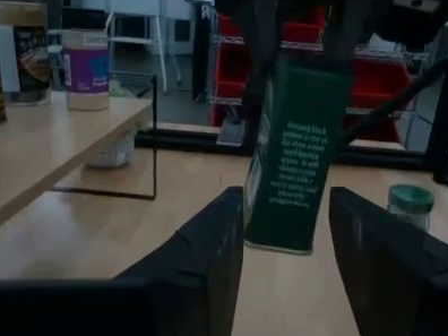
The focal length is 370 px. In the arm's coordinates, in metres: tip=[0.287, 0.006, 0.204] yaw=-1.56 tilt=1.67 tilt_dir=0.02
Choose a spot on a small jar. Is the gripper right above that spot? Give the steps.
Small jar: at (408, 198)
Spot straight below the gripper: (288, 204)
Error right in the picture ≈ 0.147 m
Error up in the picture ≈ 0.229 m
Picture right, in the arm's axes = (cos(yaw), sin(yaw)) = (cos(-1.56), sin(-1.56)) = (0.011, -1.000)
Picture up, in the arm's axes = (-sin(yaw), cos(yaw)) = (1.000, 0.011)
Move = error right × picture right + error up × picture up = 0.147 × (0.011, -1.000) + 0.229 × (1.000, 0.011) = (0.231, -0.144) m
New position = tip + move = (0.287, 0.006) + (0.231, -0.144) = (0.518, -0.138) m
Length of the move = √(0.231² + (-0.144)²) = 0.272 m
Lined up (within 0.02 m)? 0.272 ≥ 0.02, so no
